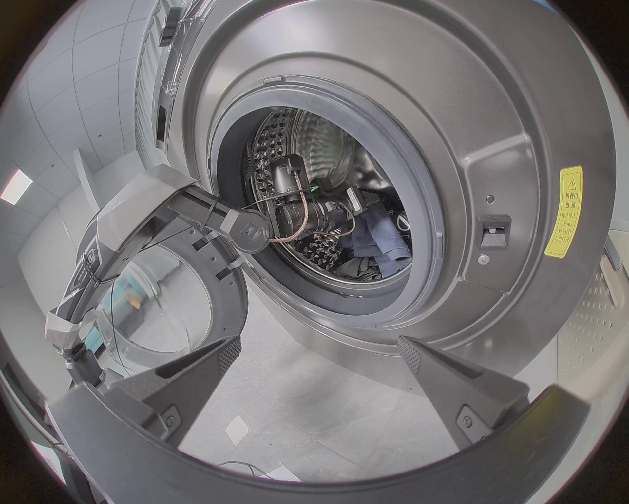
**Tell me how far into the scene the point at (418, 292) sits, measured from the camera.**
5.3 inches.

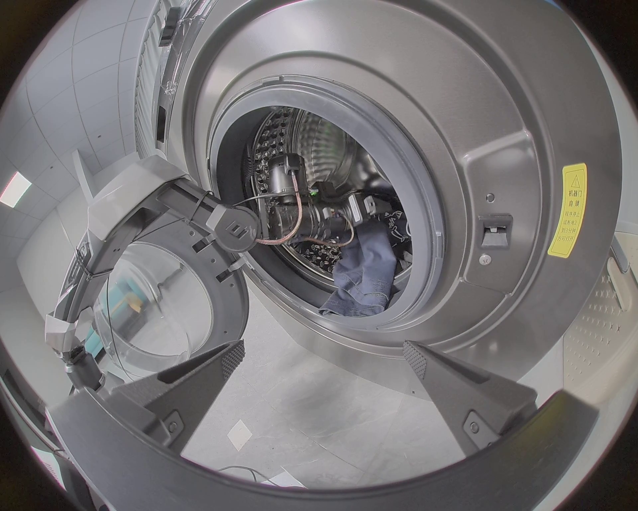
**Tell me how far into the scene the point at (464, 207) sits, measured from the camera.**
3.3 inches.

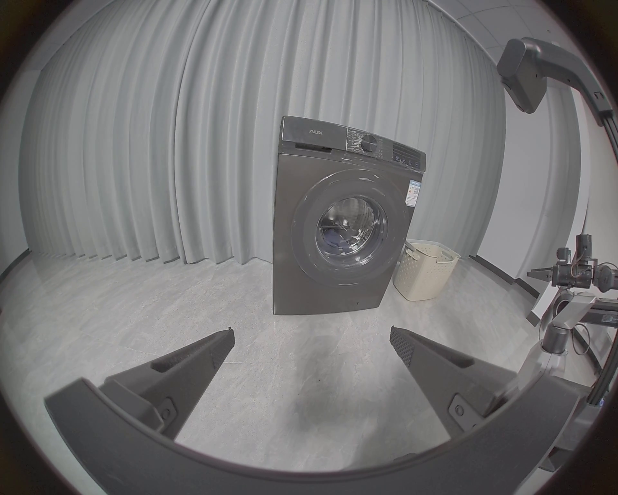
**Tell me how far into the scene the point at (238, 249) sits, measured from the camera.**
44.3 inches.

